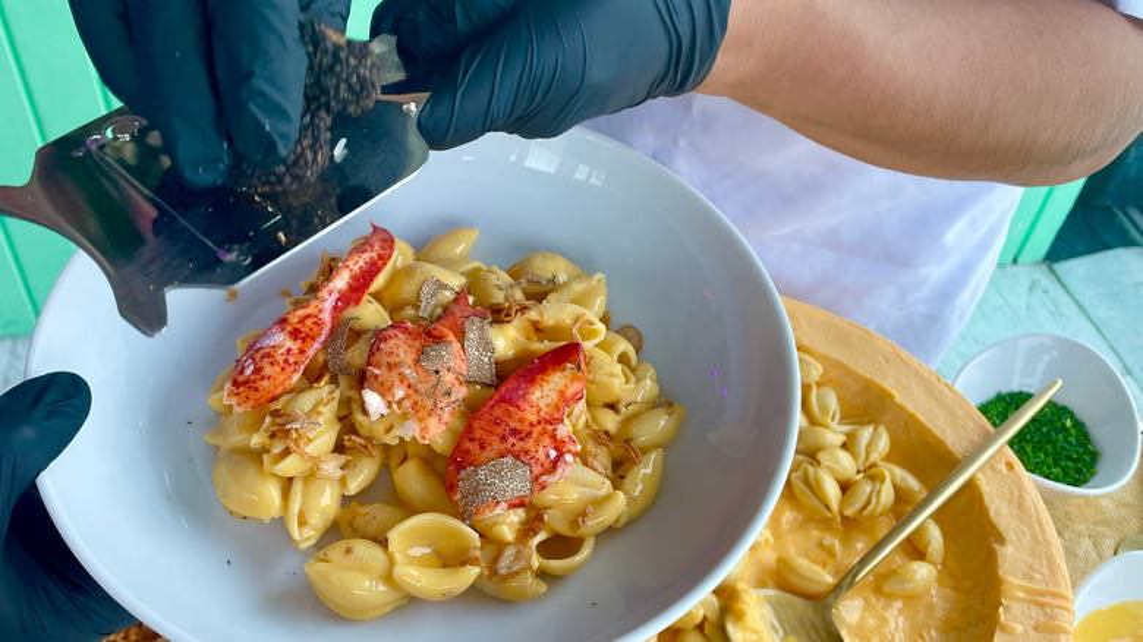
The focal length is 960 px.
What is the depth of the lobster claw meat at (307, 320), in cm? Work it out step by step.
Edge pixels: (396, 239), (229, 406)
True size: about 8.3 cm
Size in the image = sqrt((396 - 229)^2 + (406 - 239)^2) = 236 px
Distance = focal length * true size / size in the image = 960 * 8.3 / 236 = 33.8 cm
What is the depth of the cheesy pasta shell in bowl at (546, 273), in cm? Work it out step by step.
Edge pixels: (521, 290), (574, 263)
True size: about 2.4 cm
Size in the image = sqrt((574 - 521)^2 + (290 - 263)^2) = 59 px
Distance = focal length * true size / size in the image = 960 * 2.4 / 59 = 39.1 cm
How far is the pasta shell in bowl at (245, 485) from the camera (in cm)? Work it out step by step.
Edge pixels: (212, 483), (288, 483)
True size: about 2.5 cm
Size in the image = 288 - 212 = 76 px
Distance = focal length * true size / size in the image = 960 * 2.5 / 76 = 31.6 cm
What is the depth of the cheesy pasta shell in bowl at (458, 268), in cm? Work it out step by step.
Edge pixels: (435, 264), (486, 267)
True size: about 2.1 cm
Size in the image = sqrt((486 - 435)^2 + (267 - 264)^2) = 51 px
Distance = focal length * true size / size in the image = 960 * 2.1 / 51 = 39.5 cm
